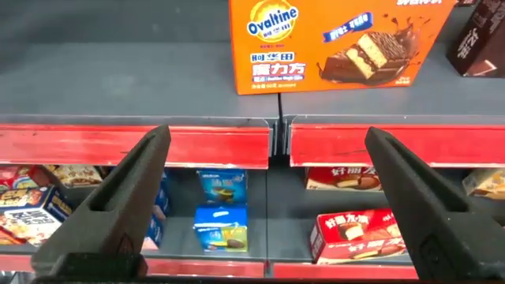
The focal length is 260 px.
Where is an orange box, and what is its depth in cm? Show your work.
Location: (334, 43)
Endpoints: (232, 47), (431, 47)
Span in the image = 431 − 232 = 199 px
Physical span ≈ 17.2 cm
Distance from the camera = focal length × physical span / span in the image = 260 × 17.2 / 199 = 22.5 cm
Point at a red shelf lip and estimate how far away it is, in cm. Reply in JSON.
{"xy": [213, 146], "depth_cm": 24.0}
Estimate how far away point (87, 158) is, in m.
0.253
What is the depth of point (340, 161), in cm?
24.4
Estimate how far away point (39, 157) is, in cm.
25.4
